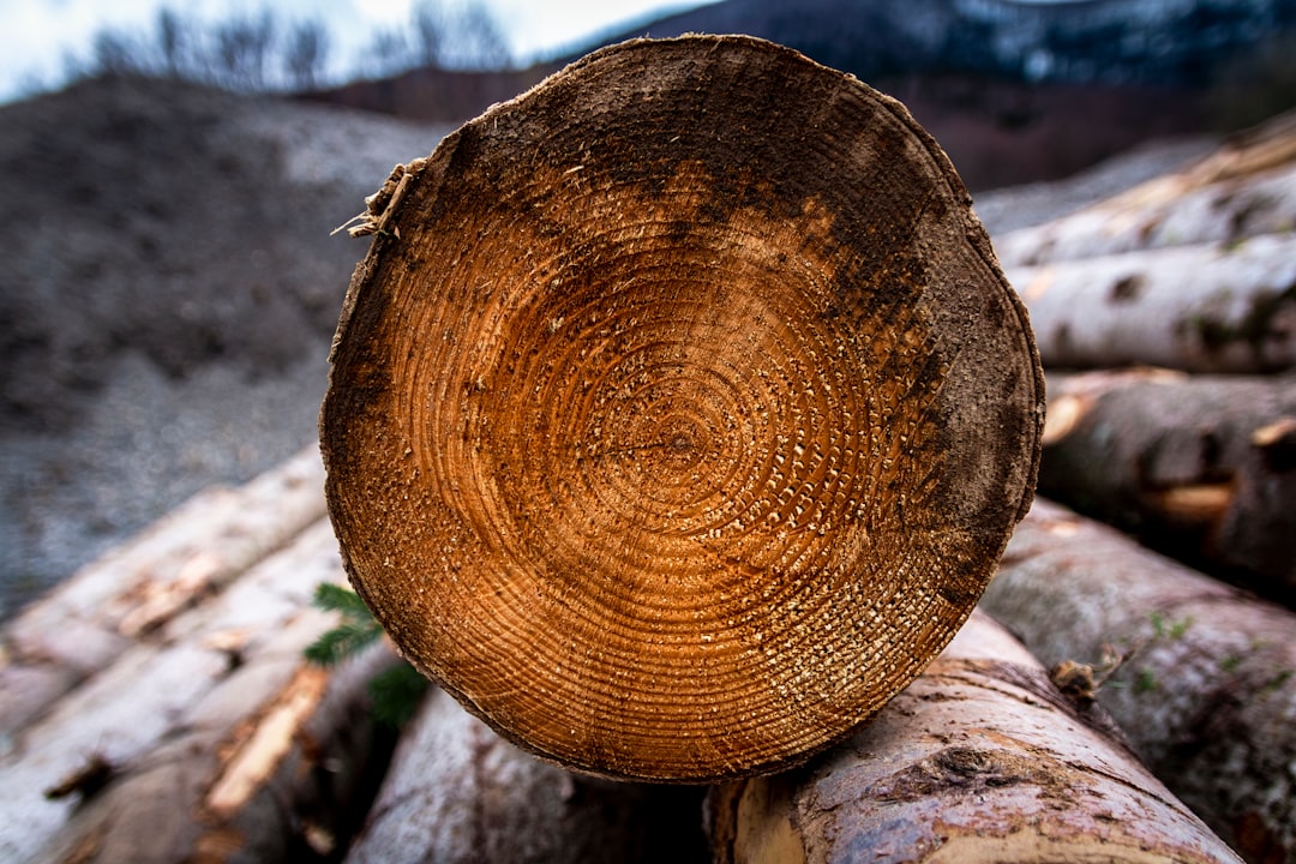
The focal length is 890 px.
(1) Which object has the greater depth, point (786, 365) or the green pine sprig at (354, 640)?
Solution: The green pine sprig at (354, 640).
(2) Is point (622, 737) less than 27 centimeters from the camera?
Solution: No.
(3) If I'm looking through this camera, how far away is the debarked log at (679, 409)?
Solution: 34.5 centimeters.
(4) Tell me the distance between the camera and point (821, 335).
Solution: 33.3 centimeters.
(5) What distance is point (520, 341) from the camera at?
Solution: 33.5 centimeters.
(6) Between point (622, 737) and the green pine sprig at (354, 640), what's the distance?
Solution: 28.1 centimeters.
